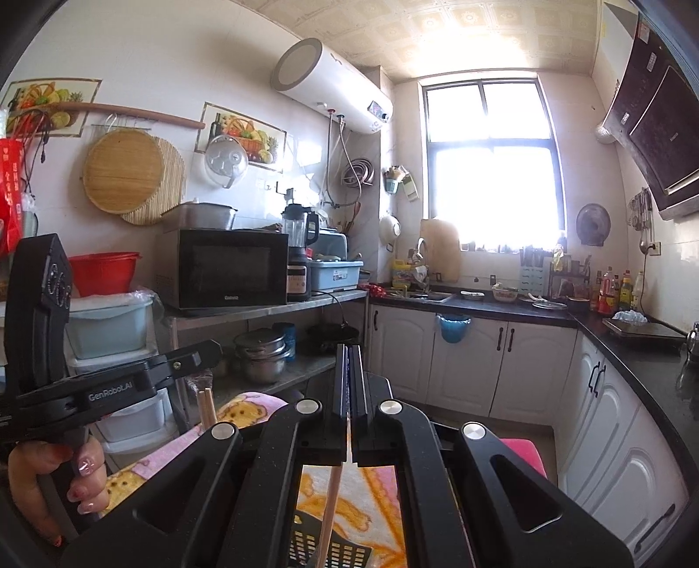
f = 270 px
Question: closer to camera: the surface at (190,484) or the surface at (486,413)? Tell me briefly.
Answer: Closer: the surface at (190,484)

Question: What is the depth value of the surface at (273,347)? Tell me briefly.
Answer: Depth: 1.05 m.

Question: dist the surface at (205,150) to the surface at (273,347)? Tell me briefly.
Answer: Estimated: 0.99 m.

